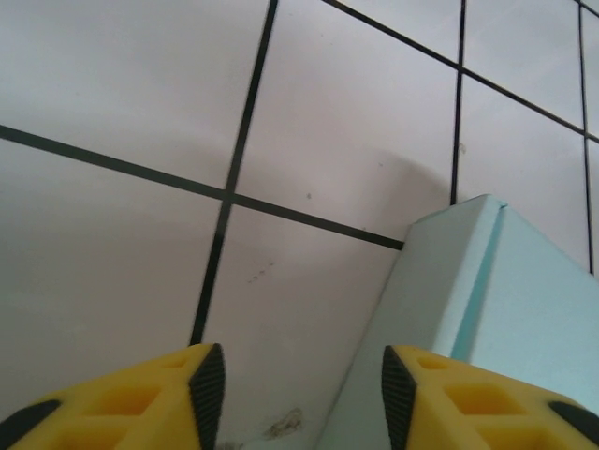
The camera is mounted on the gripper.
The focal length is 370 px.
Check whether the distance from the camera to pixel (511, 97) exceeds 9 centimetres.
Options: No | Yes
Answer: Yes
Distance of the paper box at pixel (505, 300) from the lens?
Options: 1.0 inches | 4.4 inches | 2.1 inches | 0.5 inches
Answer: 4.4 inches
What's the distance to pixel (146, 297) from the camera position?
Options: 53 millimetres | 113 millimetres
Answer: 113 millimetres
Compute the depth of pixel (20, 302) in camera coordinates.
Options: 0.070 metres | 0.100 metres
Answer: 0.100 metres
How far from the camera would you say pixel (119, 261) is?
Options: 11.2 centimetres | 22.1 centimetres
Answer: 11.2 centimetres
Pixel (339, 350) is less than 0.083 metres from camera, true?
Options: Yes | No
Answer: No
